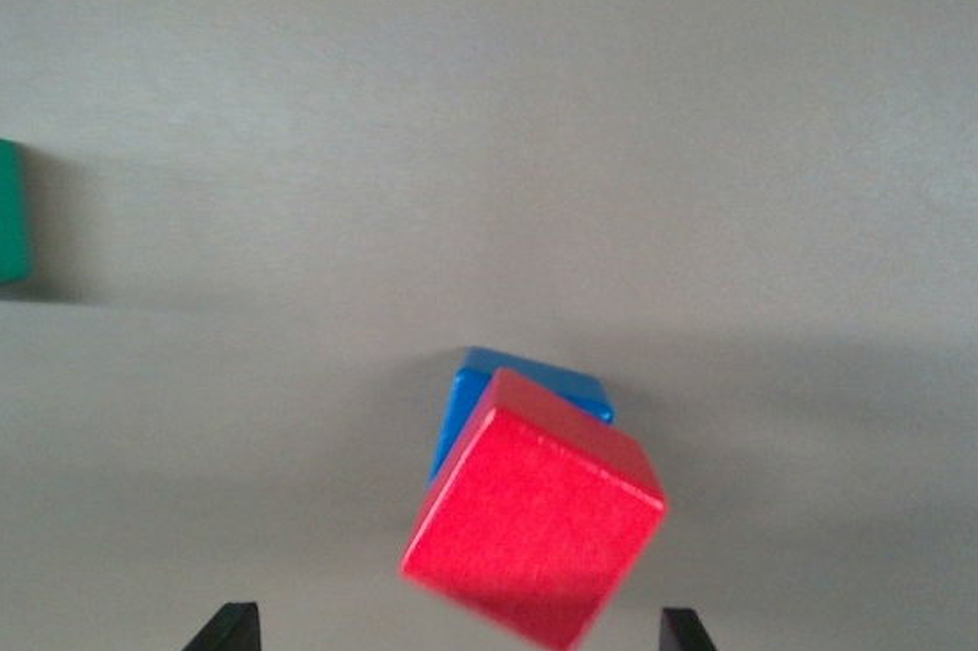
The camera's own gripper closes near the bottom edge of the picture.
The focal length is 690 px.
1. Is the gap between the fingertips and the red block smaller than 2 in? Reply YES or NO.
YES
